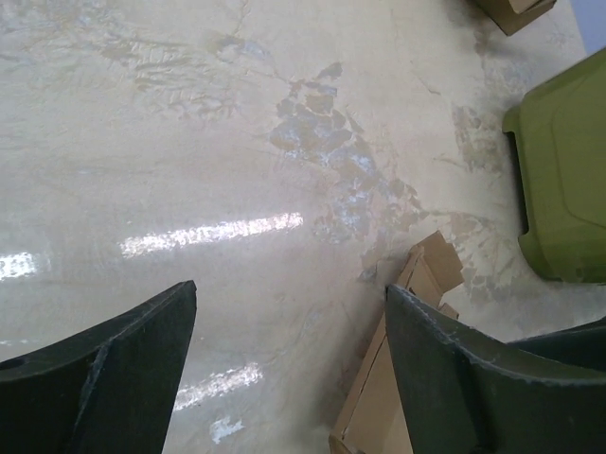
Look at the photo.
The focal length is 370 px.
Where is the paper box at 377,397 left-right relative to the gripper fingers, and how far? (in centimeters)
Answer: It comes to 5.6 cm right.
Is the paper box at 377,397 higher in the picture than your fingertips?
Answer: No.
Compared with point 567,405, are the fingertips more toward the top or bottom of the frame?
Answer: The fingertips are closer to the top edge than point 567,405.
